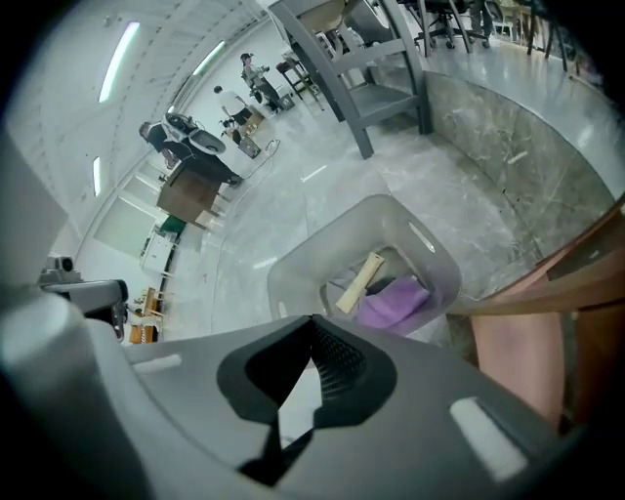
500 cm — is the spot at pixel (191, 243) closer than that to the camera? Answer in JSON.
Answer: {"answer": true}
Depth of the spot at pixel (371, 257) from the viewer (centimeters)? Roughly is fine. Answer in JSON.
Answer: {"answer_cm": 48}
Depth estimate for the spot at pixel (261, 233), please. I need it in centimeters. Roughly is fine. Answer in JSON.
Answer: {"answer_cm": 94}
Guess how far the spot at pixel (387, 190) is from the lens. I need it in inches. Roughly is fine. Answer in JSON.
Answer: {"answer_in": 22}
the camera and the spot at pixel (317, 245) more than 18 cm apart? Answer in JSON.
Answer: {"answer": true}
